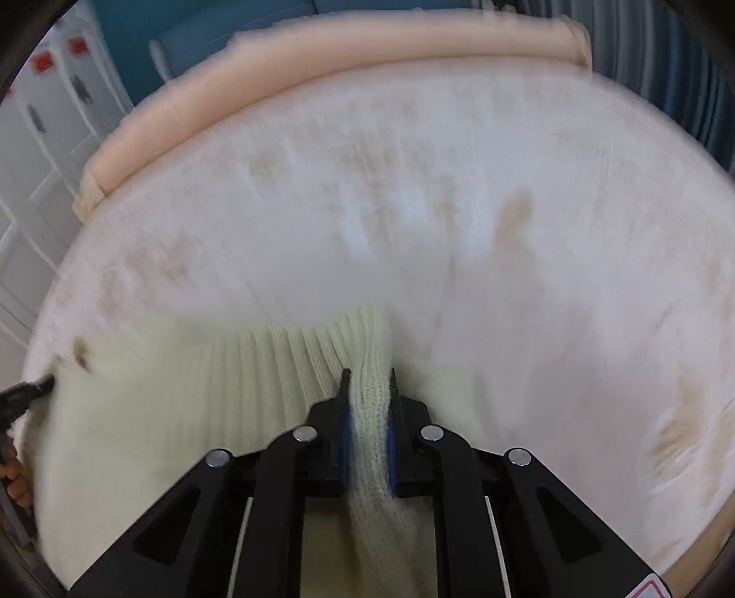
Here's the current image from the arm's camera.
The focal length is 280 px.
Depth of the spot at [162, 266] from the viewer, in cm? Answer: 22.1
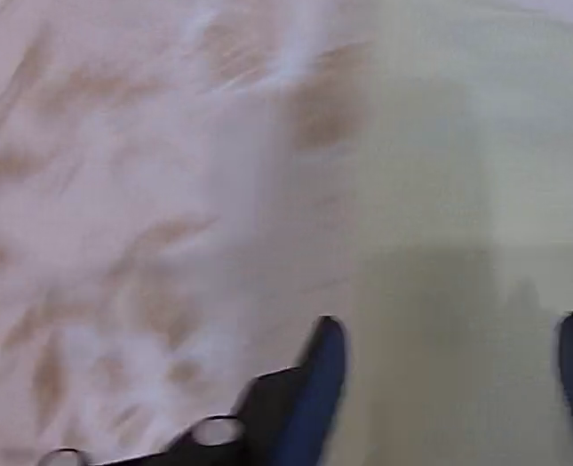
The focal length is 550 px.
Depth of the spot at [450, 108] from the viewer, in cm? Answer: 23.3
